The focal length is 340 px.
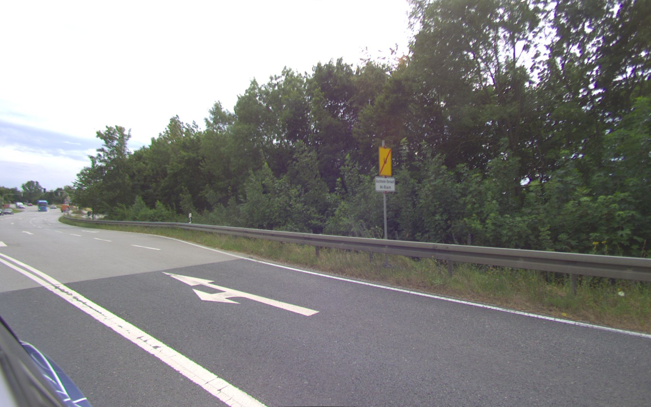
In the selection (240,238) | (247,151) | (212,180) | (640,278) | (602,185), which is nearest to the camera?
(640,278)

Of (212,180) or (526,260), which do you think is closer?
(526,260)

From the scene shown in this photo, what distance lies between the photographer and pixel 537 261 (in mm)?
5298

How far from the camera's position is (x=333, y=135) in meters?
20.2

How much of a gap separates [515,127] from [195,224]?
1841cm

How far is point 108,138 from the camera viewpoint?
38010 millimetres

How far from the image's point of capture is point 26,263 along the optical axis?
31.0 ft

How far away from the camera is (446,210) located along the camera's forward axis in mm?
8968

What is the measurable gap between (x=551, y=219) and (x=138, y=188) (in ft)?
158

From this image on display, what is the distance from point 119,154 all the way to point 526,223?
129ft

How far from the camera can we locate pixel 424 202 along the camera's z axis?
9.40m

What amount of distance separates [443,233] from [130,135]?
40.2 metres

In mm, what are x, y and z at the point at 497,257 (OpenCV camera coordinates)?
(3037, 912, 5795)

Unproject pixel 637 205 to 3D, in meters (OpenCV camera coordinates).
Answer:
(5.95, 0.06, 6.33)

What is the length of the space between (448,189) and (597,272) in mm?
4346

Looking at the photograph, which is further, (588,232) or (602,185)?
(602,185)

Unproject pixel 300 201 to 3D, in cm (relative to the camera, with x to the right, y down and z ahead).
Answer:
(-85, -2, 1460)

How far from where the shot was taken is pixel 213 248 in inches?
516

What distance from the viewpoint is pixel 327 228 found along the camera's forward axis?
11.8 m

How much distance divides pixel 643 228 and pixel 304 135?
58.5ft

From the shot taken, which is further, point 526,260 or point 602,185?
point 602,185

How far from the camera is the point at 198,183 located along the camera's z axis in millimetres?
34544

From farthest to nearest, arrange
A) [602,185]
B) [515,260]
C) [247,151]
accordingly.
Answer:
[247,151] > [602,185] > [515,260]
